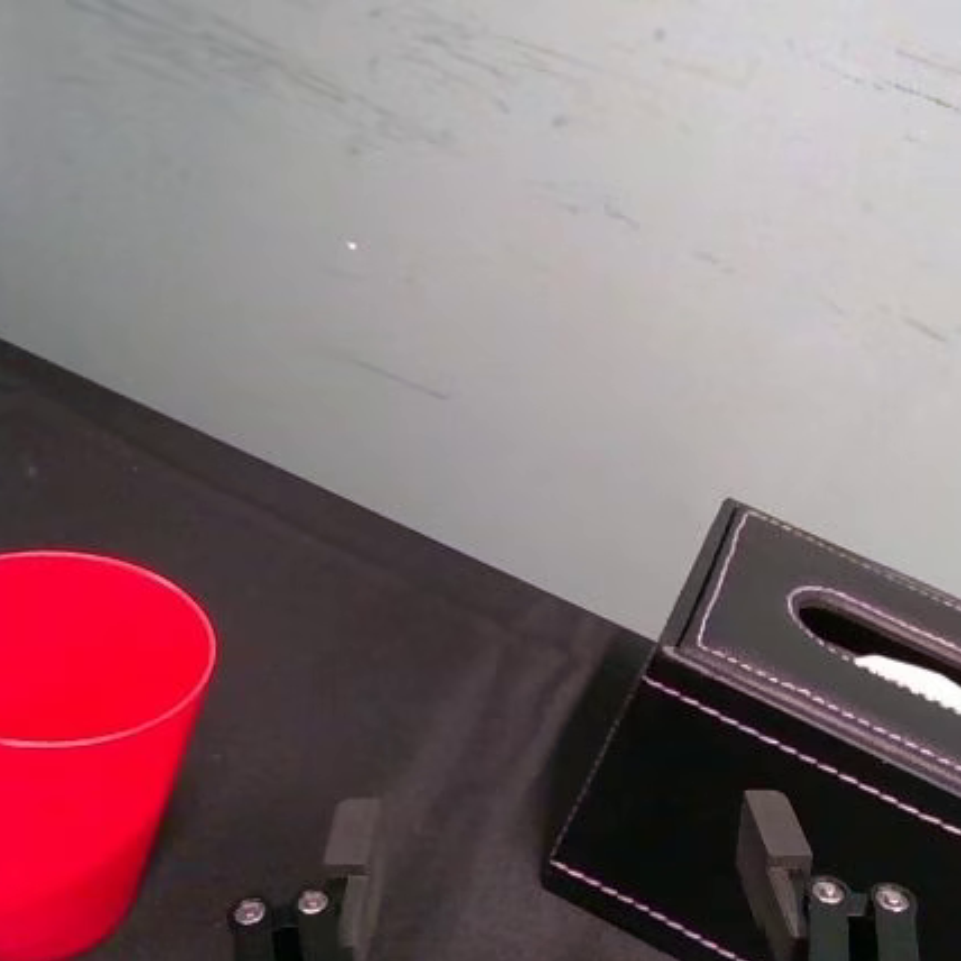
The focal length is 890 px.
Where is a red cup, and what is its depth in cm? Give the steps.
Pixel: (43, 674)
Edge pixels: (23, 554), (112, 927)
Size in pixels = √((112 - 23)² + (927 - 554)²) = 383 px
True size ≈ 9.2 cm
Distance from the camera = focal length × true size / size in pixels = 890 × 9.2 / 383 = 21.4 cm
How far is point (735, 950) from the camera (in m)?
0.255
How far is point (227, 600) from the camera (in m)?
0.344
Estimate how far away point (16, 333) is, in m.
0.819
